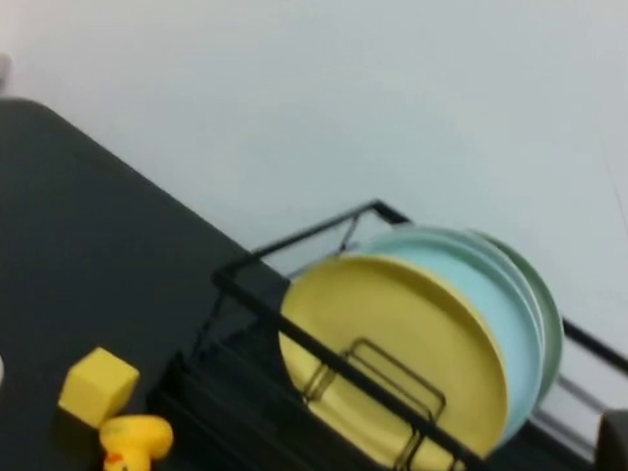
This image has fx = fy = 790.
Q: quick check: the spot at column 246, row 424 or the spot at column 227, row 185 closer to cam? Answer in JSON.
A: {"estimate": "spot at column 246, row 424"}
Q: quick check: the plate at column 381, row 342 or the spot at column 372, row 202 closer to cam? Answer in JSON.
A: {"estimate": "plate at column 381, row 342"}
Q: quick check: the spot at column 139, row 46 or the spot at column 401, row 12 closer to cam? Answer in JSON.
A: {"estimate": "spot at column 401, row 12"}
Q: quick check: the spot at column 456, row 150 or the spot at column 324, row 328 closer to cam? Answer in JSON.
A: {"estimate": "spot at column 324, row 328"}
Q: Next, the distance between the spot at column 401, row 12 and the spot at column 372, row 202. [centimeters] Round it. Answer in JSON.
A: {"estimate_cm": 19}
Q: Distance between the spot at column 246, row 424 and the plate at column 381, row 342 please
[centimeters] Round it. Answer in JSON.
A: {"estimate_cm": 12}
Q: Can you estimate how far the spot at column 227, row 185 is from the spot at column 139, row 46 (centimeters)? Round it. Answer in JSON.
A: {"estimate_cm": 18}
